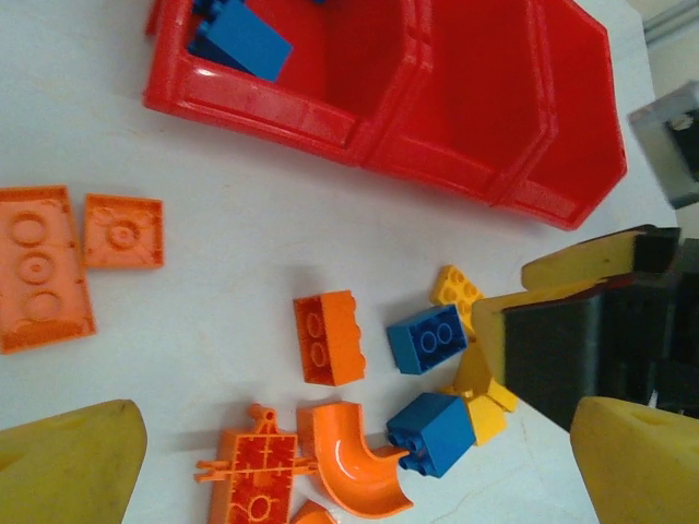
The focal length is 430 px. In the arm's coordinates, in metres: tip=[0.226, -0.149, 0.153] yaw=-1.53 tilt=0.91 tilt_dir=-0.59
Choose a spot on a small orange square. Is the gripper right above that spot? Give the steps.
Small orange square: at (125, 226)
Spot straight below the gripper: (181, 392)
Offset right in the picture ~ -0.033 m
Offset up in the picture ~ 0.073 m
Picture right, in the arm's axes = (cos(yaw), sin(yaw)) = (cos(-1.53), sin(-1.53)) = (0.041, -0.999)
Picture up, in the arm's axes = (-sin(yaw), cos(yaw)) = (0.999, 0.041)
Move = offset right * picture right + offset up * picture up = -0.033 * (0.041, -0.999) + 0.073 * (0.999, 0.041) = (0.072, 0.036) m
New position = tip + move = (0.226, -0.149) + (0.072, 0.036) = (0.298, -0.113) m
Distance to move = sqrt(0.072**2 + 0.036**2) = 0.080 m
Lined up (within 0.02 m)? 0.080 >= 0.02, so no
